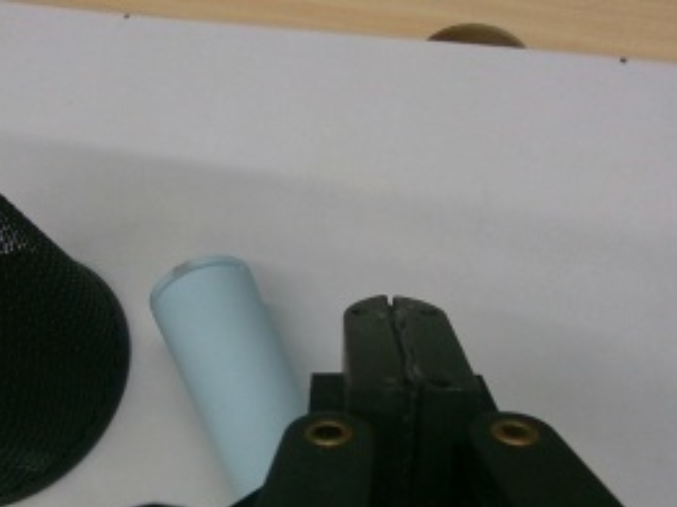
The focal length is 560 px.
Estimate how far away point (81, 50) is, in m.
0.234
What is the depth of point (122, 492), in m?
0.161
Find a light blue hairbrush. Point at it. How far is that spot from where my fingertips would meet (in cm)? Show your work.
Where the fingertips would meet: at (386, 342), depth: about 11.2 cm
Light blue hairbrush: at (228, 371), depth: about 14.0 cm
Forward = object depth - fingertip depth = 14.0 - 11.2 = 2.8 cm
Right of the fingertips: about -3.7 cm
Down from the fingertips: about 0.9 cm
Straight-line distance = sqrt(forward^2 + right^2 + down^2) = sqrt(2.8^2 + (-3.7)^2 + 0.9^2) = 4.7 cm
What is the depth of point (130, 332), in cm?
18.1
